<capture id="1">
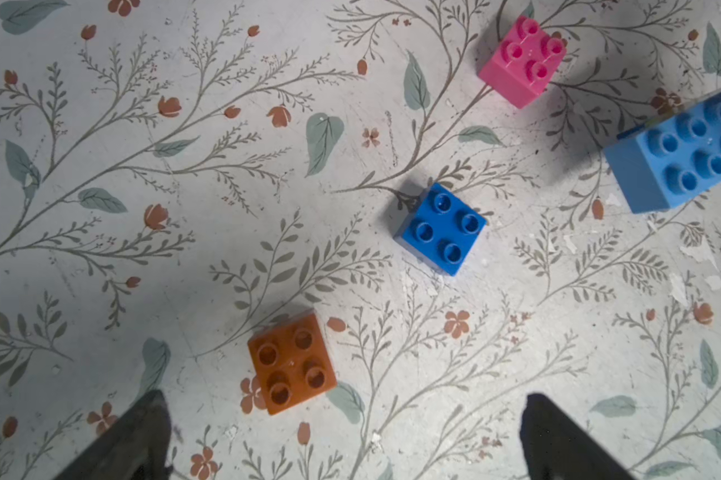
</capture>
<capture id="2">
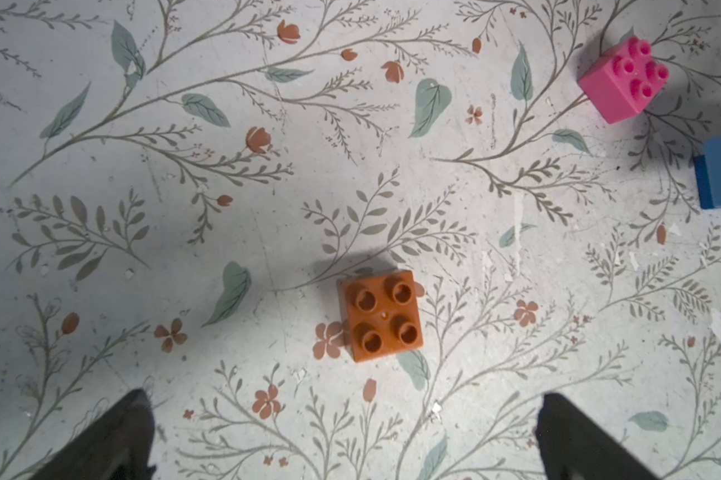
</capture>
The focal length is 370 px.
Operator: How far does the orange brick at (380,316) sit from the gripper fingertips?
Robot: 2.6 in.
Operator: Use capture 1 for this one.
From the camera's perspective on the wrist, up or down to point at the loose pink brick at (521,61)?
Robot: Up.
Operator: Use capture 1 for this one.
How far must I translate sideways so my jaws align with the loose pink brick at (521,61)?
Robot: Right by 3.4 in.
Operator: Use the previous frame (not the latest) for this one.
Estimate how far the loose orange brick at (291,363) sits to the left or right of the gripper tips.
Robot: Left by 1.1 in.
